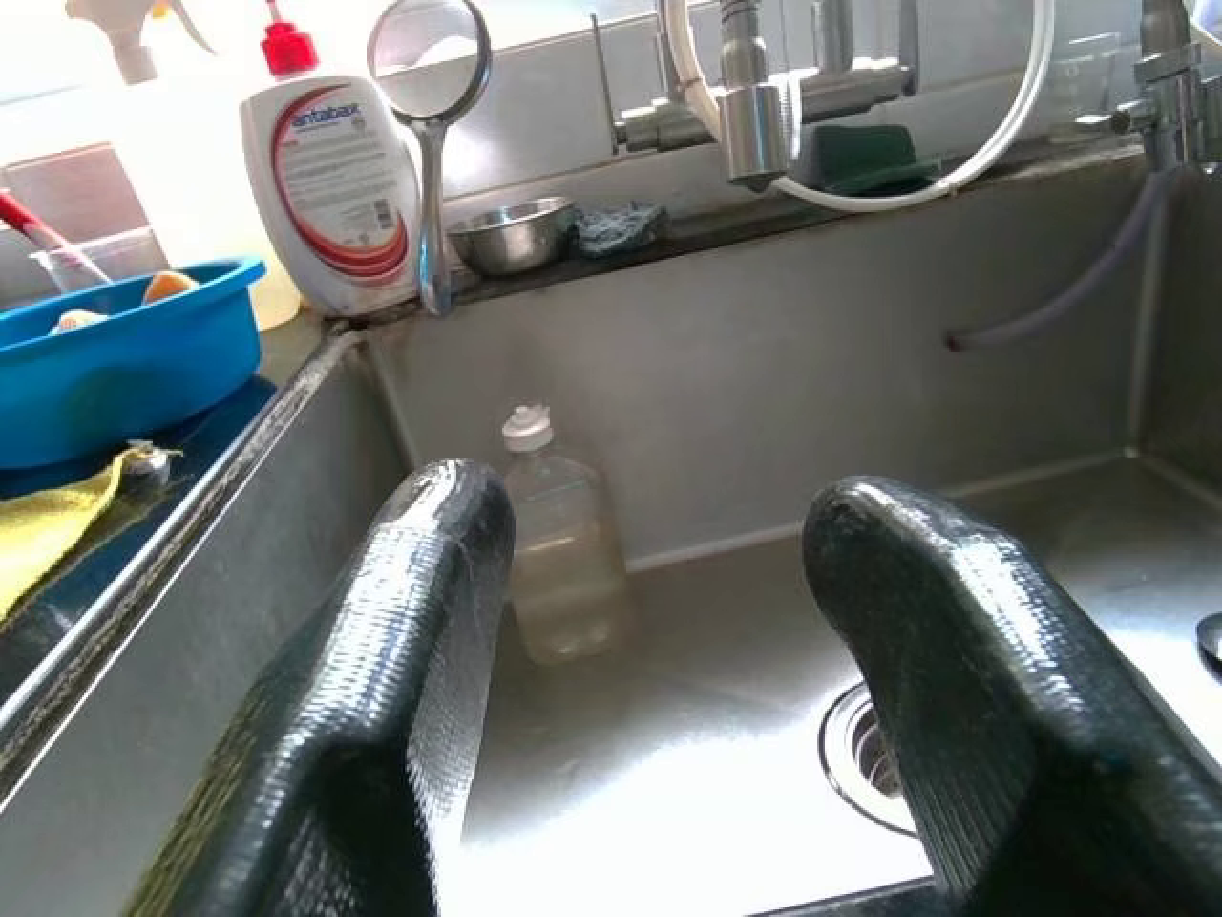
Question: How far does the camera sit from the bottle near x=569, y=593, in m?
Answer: 0.503 metres

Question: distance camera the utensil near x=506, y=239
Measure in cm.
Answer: 47.3 centimetres

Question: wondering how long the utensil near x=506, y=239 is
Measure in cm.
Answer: 7.7 centimetres

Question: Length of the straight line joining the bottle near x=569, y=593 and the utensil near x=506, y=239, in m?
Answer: 0.230 metres

